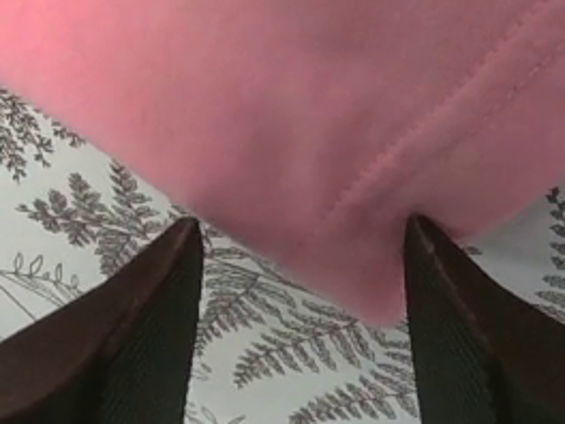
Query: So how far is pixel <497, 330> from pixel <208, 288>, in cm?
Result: About 9.8 centimetres.
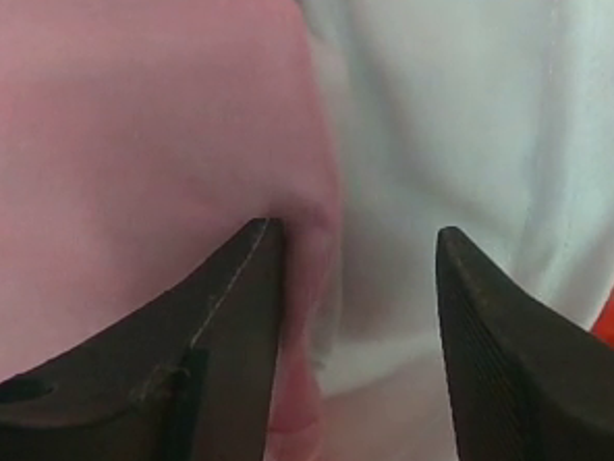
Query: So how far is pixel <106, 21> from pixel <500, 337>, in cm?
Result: About 7.6 centimetres.
